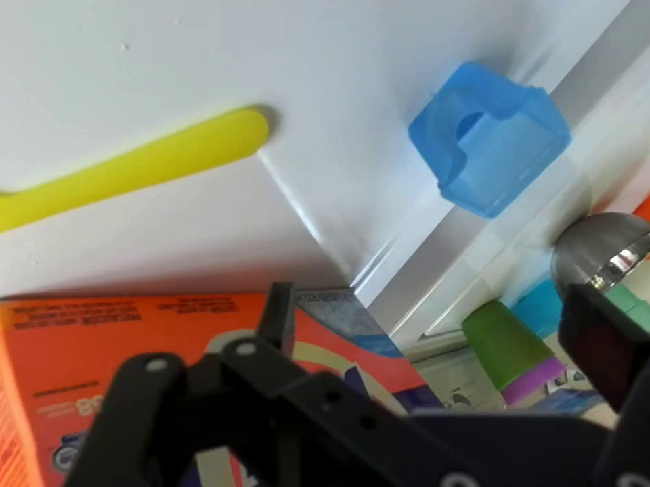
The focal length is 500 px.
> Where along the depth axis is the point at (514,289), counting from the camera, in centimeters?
58.3 cm
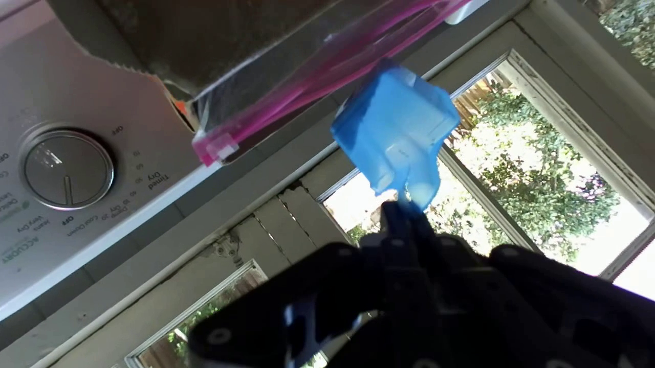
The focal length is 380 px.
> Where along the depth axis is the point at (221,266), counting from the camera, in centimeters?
61.4 cm
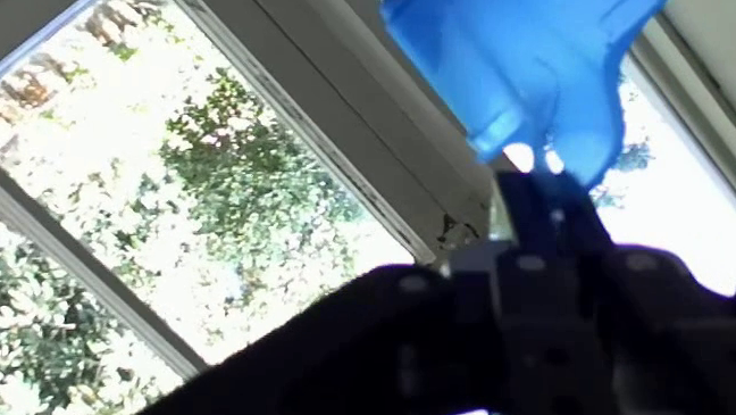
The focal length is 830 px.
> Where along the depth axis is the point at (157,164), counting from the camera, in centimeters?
76.1 cm
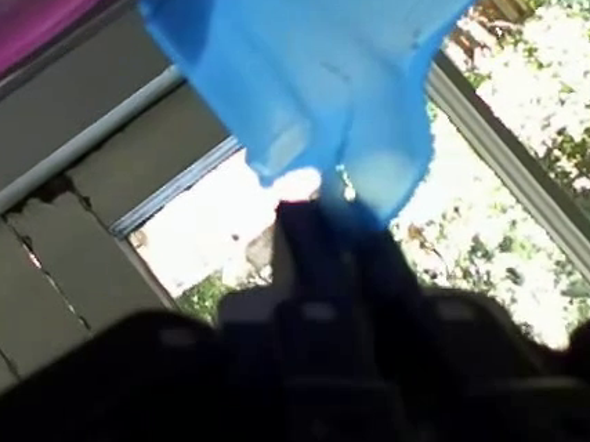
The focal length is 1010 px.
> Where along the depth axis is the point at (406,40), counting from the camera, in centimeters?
15.5 cm
